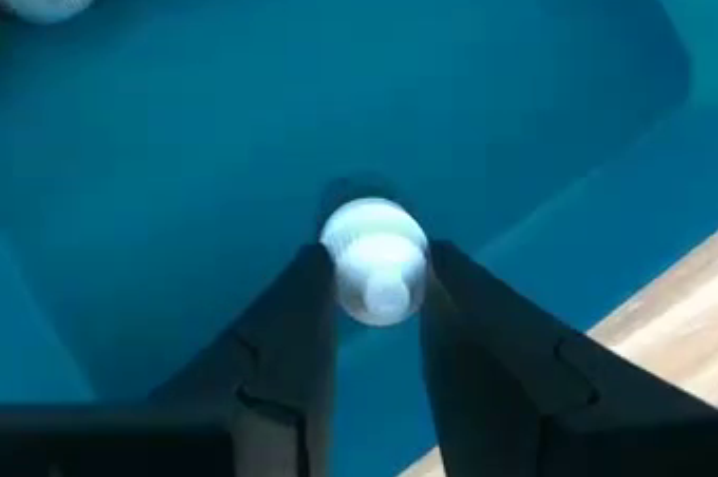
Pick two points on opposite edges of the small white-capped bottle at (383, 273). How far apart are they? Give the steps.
Real span ~ 2.0 cm
Edges: (361, 199), (398, 323)
Span in the image = sqrt((398 - 361)**2 + (323 - 199)**2) = 129 px
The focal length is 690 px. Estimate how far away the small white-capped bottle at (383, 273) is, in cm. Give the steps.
Distance = focal length * real span / span in the image = 690 * 2.0 / 129 = 10.7 cm
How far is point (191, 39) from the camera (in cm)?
21.1
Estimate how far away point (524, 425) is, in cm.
6.1
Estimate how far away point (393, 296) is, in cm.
9.8
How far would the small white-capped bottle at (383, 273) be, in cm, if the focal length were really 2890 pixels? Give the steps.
Distance = focal length * real span / span in the image = 2890 * 2.0 / 129 = 44.8 cm
